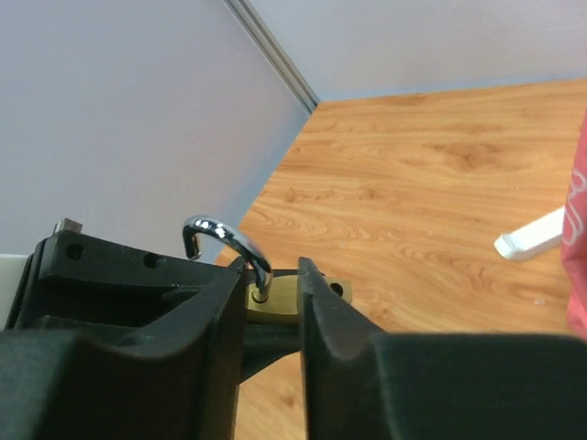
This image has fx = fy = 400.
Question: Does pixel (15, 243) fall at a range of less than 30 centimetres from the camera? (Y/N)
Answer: N.

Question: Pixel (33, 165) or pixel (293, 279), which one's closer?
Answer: Pixel (293, 279).

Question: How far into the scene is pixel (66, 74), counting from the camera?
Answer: 64.5 centimetres.

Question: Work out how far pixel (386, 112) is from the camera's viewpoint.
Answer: 77.9 centimetres.

